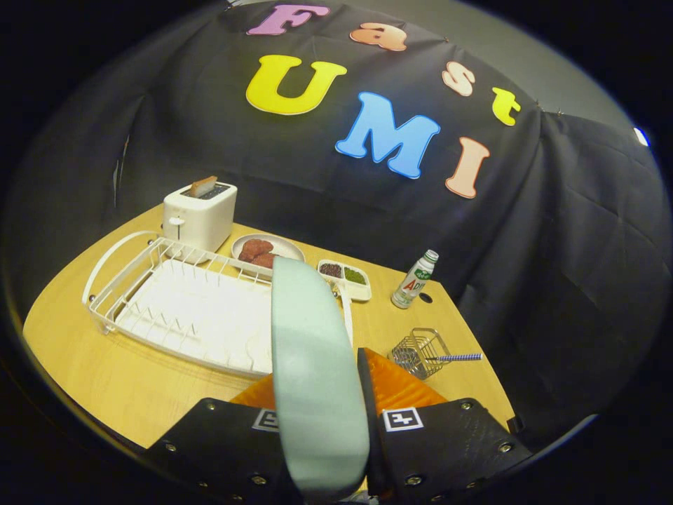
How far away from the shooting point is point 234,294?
440 mm

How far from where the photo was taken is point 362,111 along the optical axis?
688 millimetres

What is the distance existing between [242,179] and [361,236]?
1.745 ft

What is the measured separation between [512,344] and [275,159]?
1298 mm

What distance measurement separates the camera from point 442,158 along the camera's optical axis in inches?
31.94

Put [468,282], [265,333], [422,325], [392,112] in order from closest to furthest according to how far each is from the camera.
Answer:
[265,333]
[422,325]
[392,112]
[468,282]

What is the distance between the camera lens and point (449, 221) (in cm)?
95.8

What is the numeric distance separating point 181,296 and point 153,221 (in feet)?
1.353

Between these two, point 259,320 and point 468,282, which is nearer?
point 259,320

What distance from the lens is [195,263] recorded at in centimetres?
46.0

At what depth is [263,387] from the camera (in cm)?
8.9

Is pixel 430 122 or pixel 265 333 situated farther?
pixel 430 122

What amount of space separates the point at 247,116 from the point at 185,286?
67.4 centimetres

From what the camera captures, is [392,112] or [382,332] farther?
[392,112]

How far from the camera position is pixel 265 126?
2.193ft

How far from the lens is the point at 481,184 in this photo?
34.55 inches

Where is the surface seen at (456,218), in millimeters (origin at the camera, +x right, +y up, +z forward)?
(549, 186, 951)

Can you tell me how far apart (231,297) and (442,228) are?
911 mm

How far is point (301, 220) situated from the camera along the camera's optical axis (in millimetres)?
869

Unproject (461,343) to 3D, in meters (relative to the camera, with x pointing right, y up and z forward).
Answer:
(0.365, -0.301, 0.550)

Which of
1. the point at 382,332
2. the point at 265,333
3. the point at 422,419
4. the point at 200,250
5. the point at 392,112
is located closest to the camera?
the point at 422,419

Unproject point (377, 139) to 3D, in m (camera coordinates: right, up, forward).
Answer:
(0.149, 0.487, 0.753)

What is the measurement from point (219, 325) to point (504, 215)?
1217mm
